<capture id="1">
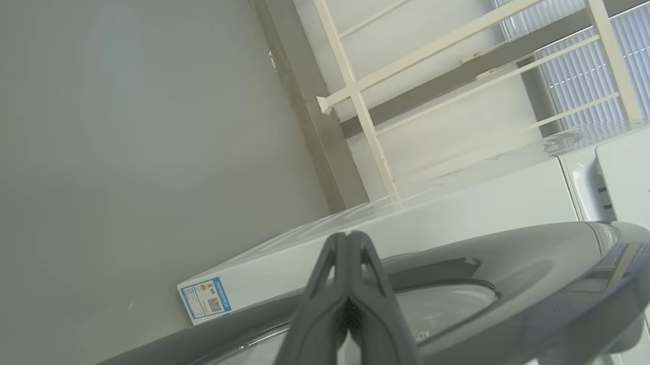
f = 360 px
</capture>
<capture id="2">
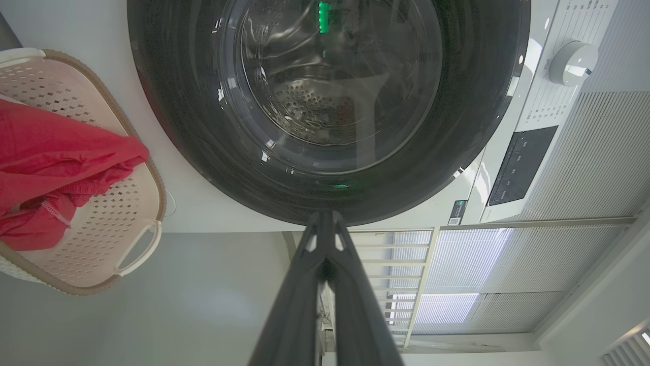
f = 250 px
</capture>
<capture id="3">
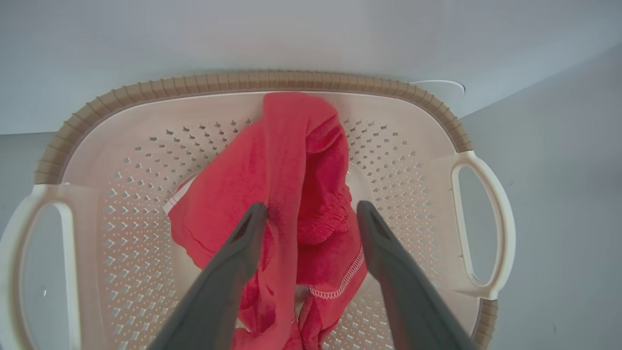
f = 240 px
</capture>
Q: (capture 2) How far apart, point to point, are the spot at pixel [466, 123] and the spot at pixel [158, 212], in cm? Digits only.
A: 51.9
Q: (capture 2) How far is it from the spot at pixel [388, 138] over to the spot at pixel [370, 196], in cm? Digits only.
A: 9.9
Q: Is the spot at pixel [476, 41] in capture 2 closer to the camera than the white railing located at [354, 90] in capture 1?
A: yes
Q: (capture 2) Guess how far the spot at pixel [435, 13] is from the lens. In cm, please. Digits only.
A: 30.1
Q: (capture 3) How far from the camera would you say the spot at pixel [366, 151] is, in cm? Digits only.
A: 22.7
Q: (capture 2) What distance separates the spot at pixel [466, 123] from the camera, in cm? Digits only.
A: 33.6
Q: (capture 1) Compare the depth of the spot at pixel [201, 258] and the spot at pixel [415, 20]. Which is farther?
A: spot at pixel [415, 20]
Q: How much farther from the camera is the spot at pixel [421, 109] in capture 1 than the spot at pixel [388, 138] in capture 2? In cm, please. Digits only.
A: 65.2
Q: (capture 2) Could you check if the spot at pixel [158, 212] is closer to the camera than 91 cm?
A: yes
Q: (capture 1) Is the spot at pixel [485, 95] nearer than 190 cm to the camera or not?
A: yes
